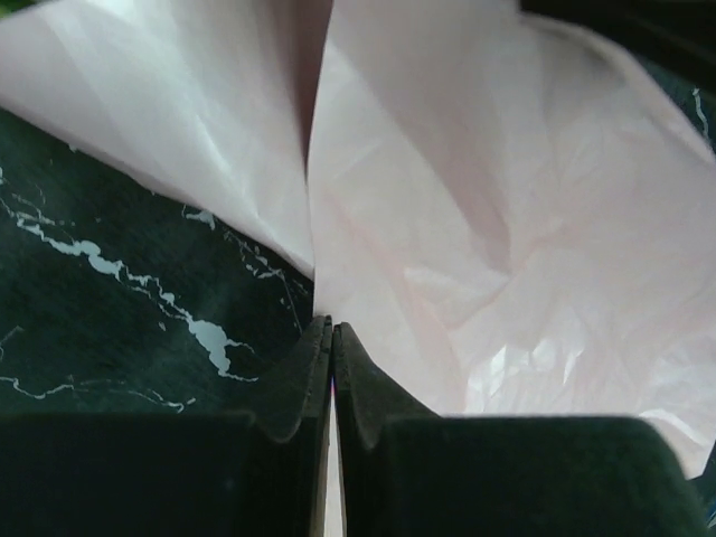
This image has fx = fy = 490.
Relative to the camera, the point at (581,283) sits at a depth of 22.3 cm.
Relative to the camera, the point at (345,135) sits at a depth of 14.0 cm.
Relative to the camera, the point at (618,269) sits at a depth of 22.7 cm.
